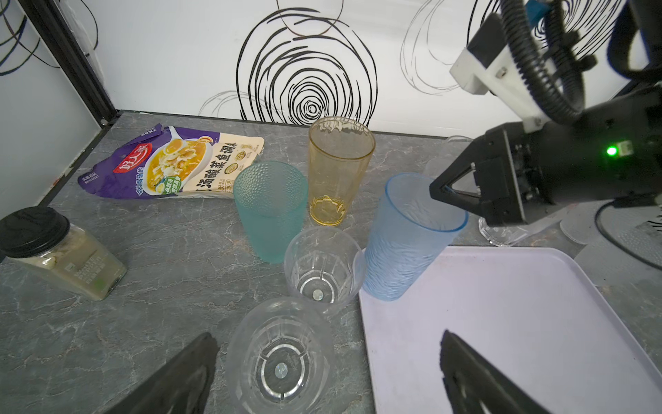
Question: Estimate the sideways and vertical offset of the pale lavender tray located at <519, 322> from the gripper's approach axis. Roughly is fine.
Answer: Move the gripper 26cm right and 19cm down.

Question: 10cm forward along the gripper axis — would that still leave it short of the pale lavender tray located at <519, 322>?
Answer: Yes

